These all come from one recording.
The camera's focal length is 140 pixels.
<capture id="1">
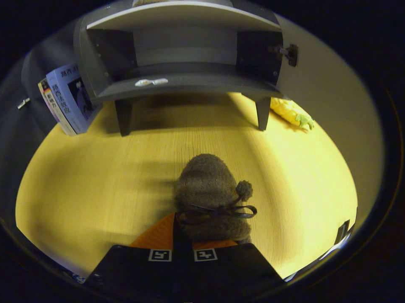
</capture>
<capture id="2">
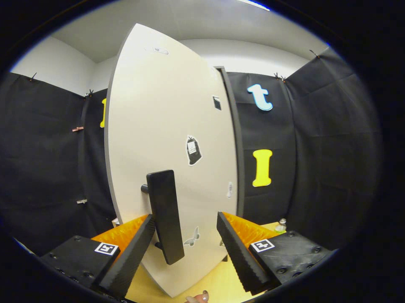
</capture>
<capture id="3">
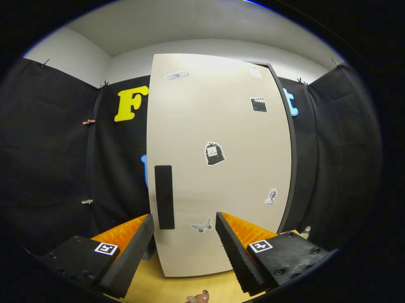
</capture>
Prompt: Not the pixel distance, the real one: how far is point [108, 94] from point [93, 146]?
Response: Approx. 0.496 m.

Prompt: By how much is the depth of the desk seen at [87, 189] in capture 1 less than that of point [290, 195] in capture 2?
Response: 0.760 m.

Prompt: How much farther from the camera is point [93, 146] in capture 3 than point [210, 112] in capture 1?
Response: 0.385 m.

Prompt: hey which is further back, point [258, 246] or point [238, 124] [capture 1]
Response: Point [238, 124].

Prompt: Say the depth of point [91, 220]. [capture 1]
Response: Approx. 0.141 m.

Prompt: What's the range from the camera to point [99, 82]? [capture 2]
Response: Approx. 0.935 m.

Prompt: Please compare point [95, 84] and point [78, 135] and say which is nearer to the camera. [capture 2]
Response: Point [78, 135].

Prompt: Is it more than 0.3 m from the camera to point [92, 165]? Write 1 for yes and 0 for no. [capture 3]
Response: 1

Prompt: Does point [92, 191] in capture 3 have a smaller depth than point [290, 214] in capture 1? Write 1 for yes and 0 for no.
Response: 0

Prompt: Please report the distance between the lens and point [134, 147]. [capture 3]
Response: Approx. 0.775 m.

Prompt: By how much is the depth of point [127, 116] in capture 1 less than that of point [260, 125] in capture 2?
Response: 0.698 m.

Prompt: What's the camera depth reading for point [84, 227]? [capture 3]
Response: Approx. 0.546 m.

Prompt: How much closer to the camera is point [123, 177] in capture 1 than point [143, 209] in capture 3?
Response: 0.518 m.

